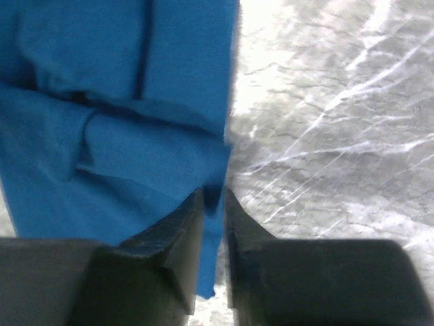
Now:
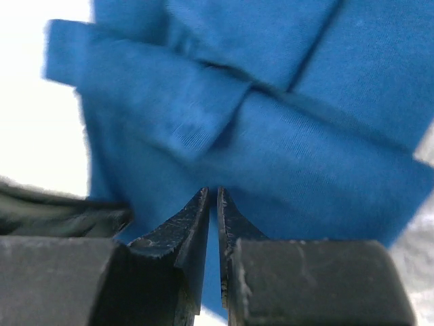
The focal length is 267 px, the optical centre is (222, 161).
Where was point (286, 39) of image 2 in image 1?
[123, 63]
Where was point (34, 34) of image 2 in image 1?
out of view
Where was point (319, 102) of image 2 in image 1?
[162, 101]
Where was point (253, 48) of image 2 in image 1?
[103, 74]
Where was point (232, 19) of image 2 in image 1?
[81, 56]
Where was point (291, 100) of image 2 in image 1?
[145, 103]
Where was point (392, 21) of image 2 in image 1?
[187, 40]
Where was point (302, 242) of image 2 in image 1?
on the gripper
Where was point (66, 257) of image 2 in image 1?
on the gripper
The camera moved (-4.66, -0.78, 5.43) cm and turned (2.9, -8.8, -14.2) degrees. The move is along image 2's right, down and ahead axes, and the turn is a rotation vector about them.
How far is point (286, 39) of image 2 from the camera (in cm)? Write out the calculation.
Same point in image 1: (123, 63)
Lens distortion: small
With the camera's turn undone = (123, 63) rotated by (-2.9, 8.8, 14.2) degrees = (192, 66)
Shift in x = 192 − 286 = -94 px
Pixels from centre = 192 − 222 = -30 px
Depth = (focal length × move right − pixels from centre × move ahead) / shift = (267 × (-4.66) − (-30) × 5.43) / (-94) = (-1244.22 − (-162.9)) / (-94) = -1081.32 / (-94) = 11.5 cm
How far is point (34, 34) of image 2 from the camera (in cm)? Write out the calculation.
Same point in image 1: out of view, so can't triangulate
Depth ≈ 21.8 cm
